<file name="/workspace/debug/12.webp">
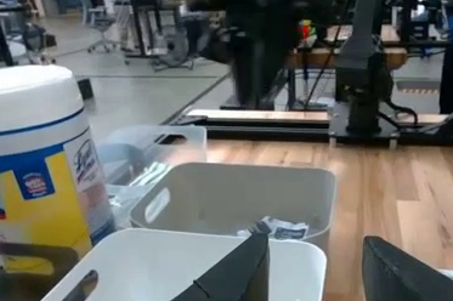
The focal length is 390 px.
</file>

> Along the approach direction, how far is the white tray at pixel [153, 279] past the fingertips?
Approximately 21.6 cm
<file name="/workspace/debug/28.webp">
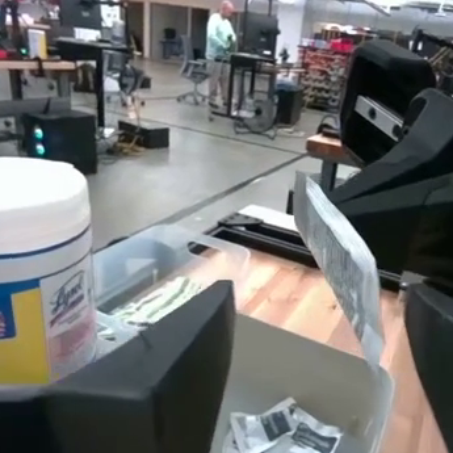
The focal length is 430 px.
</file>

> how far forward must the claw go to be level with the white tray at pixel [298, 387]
Approximately 21.8 cm
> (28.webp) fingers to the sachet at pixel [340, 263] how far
Approximately 1.3 cm
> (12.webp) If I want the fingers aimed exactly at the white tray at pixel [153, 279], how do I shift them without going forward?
Left 13.4 cm, down 14.6 cm
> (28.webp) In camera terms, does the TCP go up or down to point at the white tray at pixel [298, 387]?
Down
